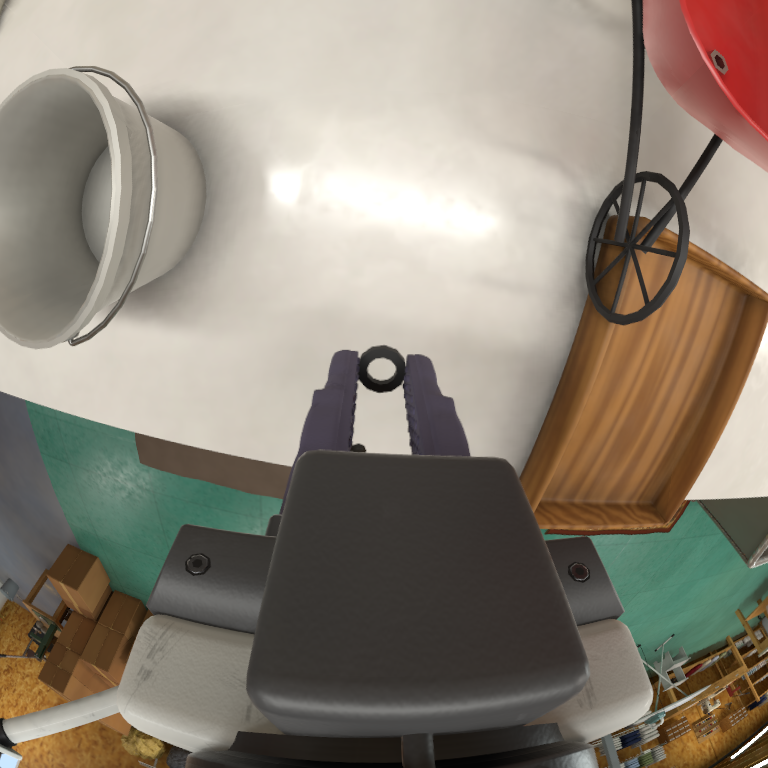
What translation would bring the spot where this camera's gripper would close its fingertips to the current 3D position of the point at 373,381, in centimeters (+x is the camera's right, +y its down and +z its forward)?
(-0.4, 0.6, -0.2)

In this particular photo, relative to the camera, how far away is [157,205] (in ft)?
0.61

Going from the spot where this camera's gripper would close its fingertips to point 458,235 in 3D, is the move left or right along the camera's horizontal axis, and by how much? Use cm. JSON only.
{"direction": "right", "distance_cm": 6.2}

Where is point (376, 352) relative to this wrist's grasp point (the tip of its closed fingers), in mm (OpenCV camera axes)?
(-2, -7, -9)

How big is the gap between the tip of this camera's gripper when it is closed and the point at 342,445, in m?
0.07

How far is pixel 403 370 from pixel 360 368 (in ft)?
0.06

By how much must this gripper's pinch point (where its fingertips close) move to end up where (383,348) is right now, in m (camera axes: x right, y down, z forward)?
(0.001, -0.008, -0.010)

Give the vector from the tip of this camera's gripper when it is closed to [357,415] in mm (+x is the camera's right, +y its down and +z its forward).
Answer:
(-24, 37, 182)

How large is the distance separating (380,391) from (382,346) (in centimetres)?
2.1

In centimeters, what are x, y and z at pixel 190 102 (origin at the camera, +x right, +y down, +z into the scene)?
(-16.6, -24.2, 22.5)

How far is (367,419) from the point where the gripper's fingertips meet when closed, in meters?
0.19

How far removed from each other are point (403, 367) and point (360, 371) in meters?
0.02

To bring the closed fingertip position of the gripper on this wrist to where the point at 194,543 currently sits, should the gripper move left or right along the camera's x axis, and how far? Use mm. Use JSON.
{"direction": "left", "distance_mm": 33}

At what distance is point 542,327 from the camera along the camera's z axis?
314 millimetres

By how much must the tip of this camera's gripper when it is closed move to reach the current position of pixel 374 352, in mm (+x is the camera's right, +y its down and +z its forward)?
(-3, -7, -9)

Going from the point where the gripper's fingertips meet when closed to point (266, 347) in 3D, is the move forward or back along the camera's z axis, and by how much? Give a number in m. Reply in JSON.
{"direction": "forward", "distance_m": 0.153}

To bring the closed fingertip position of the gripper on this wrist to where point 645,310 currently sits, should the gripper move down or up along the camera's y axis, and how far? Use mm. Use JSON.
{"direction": "up", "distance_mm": 42}

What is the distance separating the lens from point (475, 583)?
32 millimetres

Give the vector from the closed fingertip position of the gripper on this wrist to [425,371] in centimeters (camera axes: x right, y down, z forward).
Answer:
(1.8, 0.2, -2.0)

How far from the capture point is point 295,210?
0.27 m
